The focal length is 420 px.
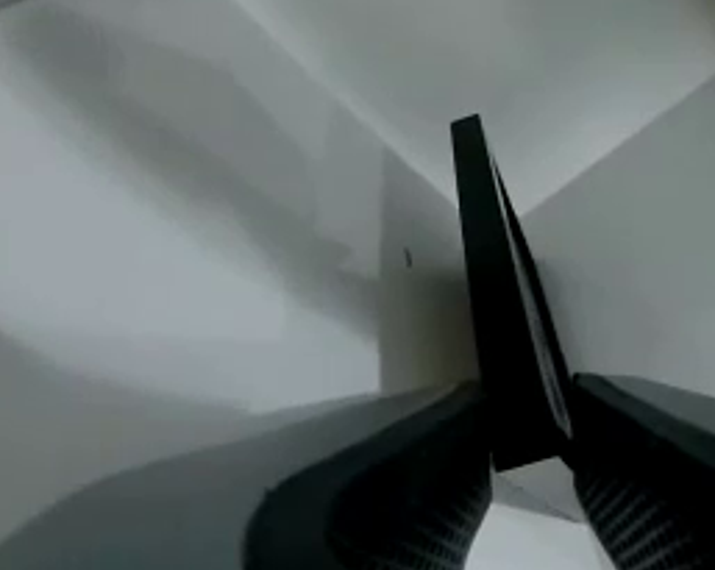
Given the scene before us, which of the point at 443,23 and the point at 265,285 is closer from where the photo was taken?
the point at 265,285

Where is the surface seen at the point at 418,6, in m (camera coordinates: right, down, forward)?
(0.022, -0.142, 0.189)

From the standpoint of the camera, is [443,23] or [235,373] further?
[443,23]

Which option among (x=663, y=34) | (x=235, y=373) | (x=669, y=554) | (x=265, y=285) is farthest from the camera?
(x=663, y=34)

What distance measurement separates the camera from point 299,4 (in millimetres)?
194

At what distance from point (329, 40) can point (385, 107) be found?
49 millimetres

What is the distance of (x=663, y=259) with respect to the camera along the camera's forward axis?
17.2 centimetres

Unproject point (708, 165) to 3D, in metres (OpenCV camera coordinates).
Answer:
(0.184, -0.057, 0.164)

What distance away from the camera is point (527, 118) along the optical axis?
0.231 metres

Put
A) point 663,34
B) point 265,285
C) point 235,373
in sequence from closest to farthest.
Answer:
point 235,373
point 265,285
point 663,34

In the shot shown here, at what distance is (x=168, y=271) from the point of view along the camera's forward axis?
0.106 m

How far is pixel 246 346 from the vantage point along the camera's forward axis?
0.111 m

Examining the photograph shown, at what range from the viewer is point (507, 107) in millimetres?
226

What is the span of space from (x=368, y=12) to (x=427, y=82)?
0.051m

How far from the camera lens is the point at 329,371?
12.4 centimetres

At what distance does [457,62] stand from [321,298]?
15.8cm

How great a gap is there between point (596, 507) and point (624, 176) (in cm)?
20.1

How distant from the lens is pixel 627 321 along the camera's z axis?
7.02 inches

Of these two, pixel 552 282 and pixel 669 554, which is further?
pixel 552 282

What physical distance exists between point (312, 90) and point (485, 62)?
9.7cm

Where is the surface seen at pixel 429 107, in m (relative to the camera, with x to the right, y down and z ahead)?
(0.037, -0.103, 0.231)

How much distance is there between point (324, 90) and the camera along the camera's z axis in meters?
0.225

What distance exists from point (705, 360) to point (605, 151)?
0.524ft
